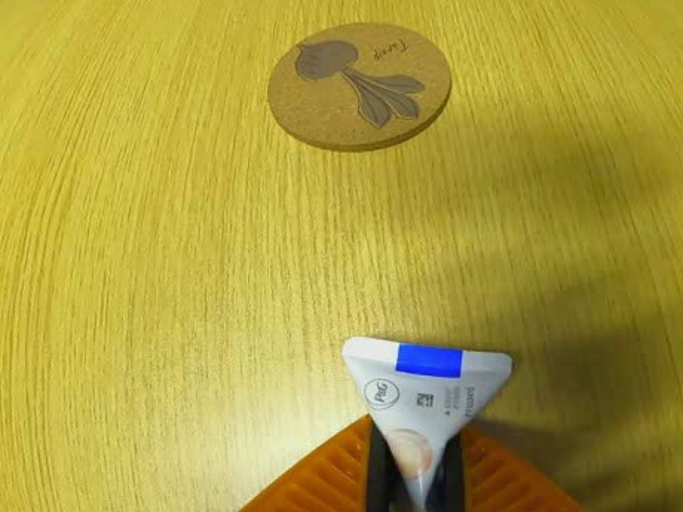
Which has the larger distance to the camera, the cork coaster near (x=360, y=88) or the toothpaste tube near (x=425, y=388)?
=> the cork coaster
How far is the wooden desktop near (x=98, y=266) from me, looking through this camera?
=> 18.9 centimeters
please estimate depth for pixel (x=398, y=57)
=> 20.9 centimeters
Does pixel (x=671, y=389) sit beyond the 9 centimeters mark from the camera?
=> yes
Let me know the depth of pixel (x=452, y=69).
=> 20.6 centimeters
